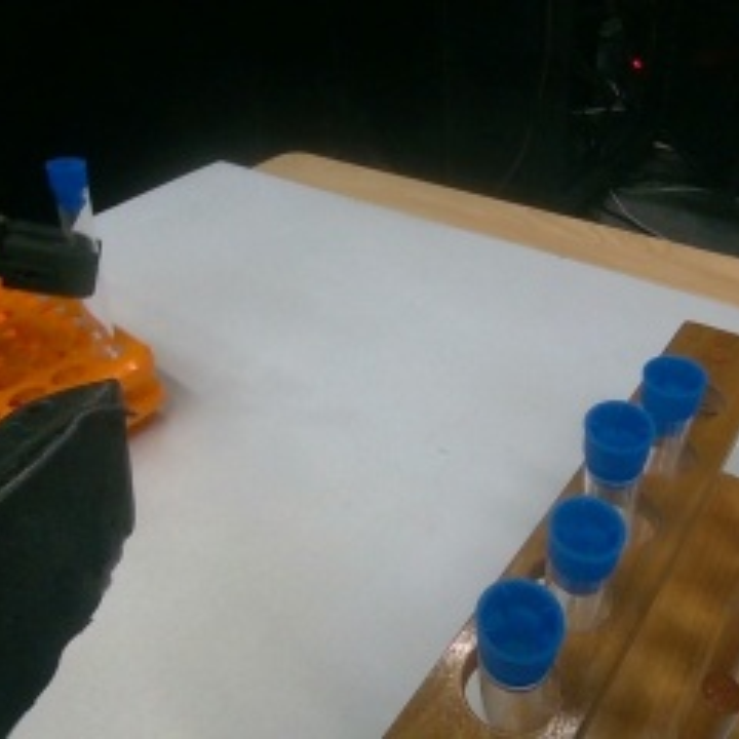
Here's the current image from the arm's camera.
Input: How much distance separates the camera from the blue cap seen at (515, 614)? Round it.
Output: 13 cm.
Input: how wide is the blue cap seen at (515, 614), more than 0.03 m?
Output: No.
